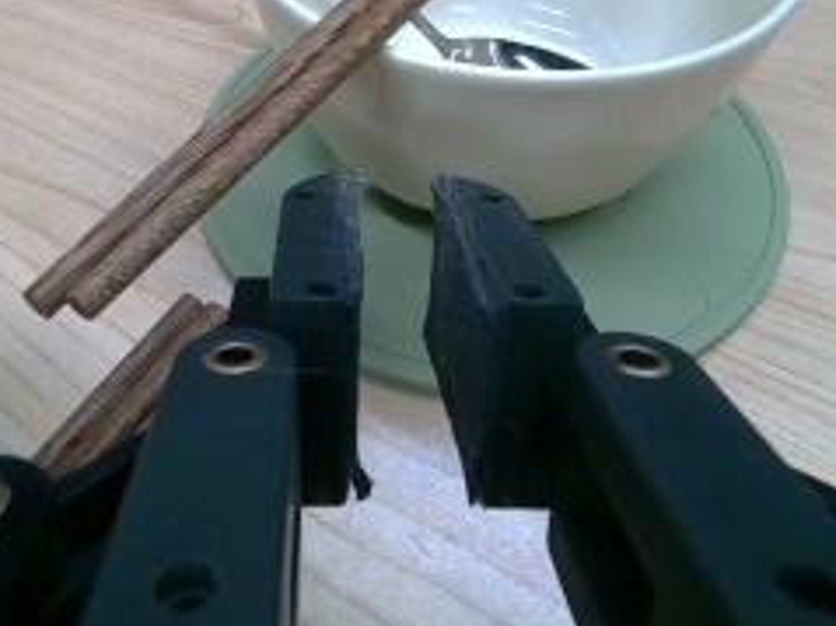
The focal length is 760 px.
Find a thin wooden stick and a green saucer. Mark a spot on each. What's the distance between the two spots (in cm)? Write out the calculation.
Thin wooden stick: at (299, 82), depth ≈ 12.7 cm
Green saucer: at (669, 253), depth ≈ 18.5 cm
Difference in the image plane ≈ 9.3 cm
Depth difference = 18.5 - 12.7 = 5.8 cm
Total distance = sqrt(difference in the image plane^2 + depth difference^2) = sqrt(9.3^2 + 5.8^2) = 11.0 cm
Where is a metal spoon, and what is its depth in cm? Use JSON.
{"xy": [508, 50], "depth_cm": 20.0}
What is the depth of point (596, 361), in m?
0.070
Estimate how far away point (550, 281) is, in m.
0.078
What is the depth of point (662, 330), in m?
0.170
